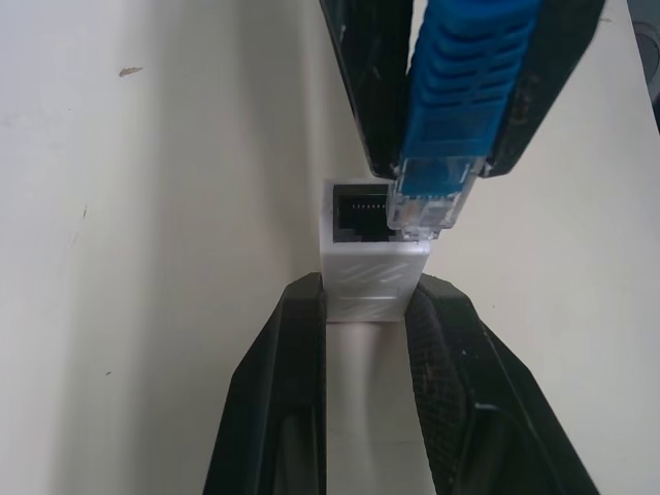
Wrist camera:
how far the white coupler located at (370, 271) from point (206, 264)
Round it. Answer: approx 5cm
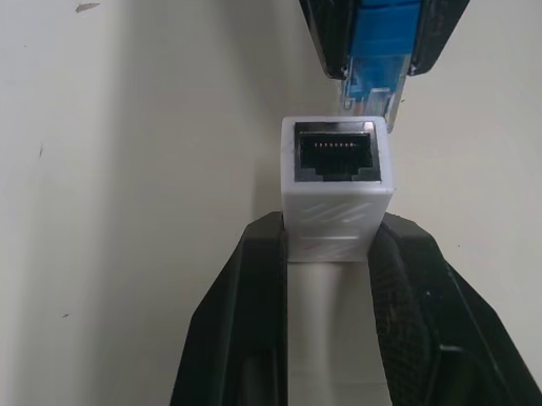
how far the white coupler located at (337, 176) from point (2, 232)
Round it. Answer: approx 9cm
